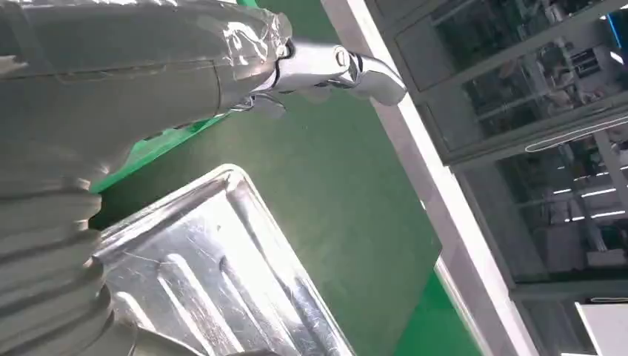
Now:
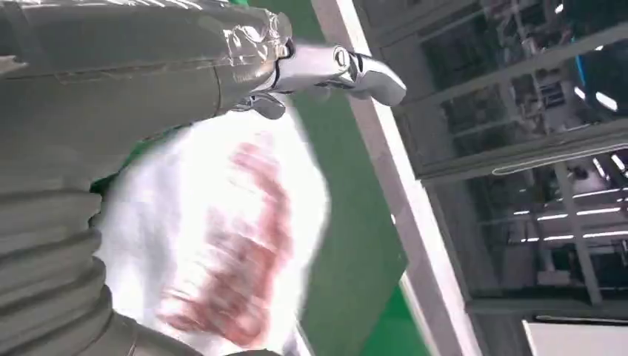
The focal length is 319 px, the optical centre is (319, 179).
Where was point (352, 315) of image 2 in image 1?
[388, 304]
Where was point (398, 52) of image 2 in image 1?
[412, 38]
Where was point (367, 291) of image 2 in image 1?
[401, 280]
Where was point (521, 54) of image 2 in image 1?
[546, 23]
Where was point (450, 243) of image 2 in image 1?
[487, 229]
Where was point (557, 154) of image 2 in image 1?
[597, 123]
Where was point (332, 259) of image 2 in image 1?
[361, 248]
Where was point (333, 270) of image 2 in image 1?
[363, 259]
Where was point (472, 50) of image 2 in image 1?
[491, 26]
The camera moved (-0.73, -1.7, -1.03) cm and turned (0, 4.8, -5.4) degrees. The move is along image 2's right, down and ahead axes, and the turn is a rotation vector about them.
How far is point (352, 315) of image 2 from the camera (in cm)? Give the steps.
Same point in image 1: (388, 304)
Lens distortion: small
Without the rotation = (388, 304) rotated by (0, -4.8, 5.4) degrees = (349, 307)
Disparity in y = 307 - 315 = -8 px, too small to triangulate
Depth ≈ 55.2 cm
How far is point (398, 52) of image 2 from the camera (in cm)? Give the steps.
Same point in image 1: (412, 38)
Lens distortion: small
Without the rotation = (412, 38) rotated by (0, -4.8, 5.4) degrees = (396, 49)
Disparity in y = 49 - 52 = -3 px, too small to triangulate
Depth ≈ 232.0 cm
